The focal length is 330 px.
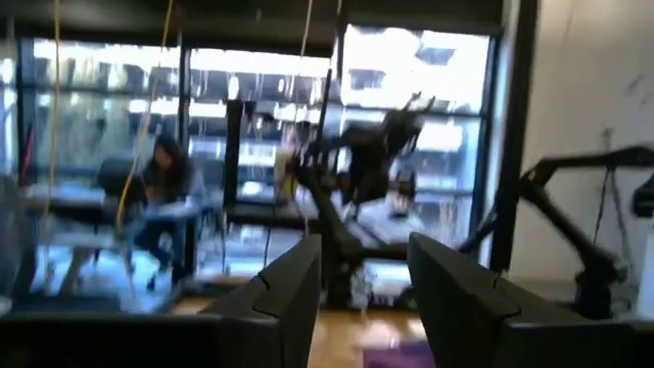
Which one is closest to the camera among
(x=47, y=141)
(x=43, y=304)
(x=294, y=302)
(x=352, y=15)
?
(x=294, y=302)

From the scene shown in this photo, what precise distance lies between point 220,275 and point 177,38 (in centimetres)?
281.7

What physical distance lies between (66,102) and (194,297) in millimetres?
3412

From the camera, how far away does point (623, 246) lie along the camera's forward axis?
2.92 m

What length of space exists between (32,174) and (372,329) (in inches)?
152.85

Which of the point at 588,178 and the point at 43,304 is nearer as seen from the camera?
the point at 43,304

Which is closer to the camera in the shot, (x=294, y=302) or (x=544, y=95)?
(x=294, y=302)

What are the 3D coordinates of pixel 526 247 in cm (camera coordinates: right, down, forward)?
(168.9, 52.6, 282.3)

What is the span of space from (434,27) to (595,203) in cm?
217.3

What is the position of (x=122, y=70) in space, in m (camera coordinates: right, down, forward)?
(-1.966, -1.102, 3.098)

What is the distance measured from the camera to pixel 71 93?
10.254 feet

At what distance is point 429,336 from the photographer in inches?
3.48

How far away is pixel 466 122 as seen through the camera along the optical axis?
9.747 feet

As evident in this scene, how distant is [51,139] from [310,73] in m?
2.55

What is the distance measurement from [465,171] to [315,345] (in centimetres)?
276.5

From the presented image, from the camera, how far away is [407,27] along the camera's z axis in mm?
2751

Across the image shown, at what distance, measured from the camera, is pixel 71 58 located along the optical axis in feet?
10.12

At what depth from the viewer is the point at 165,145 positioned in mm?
2780

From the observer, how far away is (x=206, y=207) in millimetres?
2387

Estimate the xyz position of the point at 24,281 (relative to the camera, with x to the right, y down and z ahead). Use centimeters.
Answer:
(-131.3, 40.7, 140.6)

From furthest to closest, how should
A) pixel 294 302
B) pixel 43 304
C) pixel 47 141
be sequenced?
pixel 47 141
pixel 43 304
pixel 294 302

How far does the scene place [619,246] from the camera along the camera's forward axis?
2.93m

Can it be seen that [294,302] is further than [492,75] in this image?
No
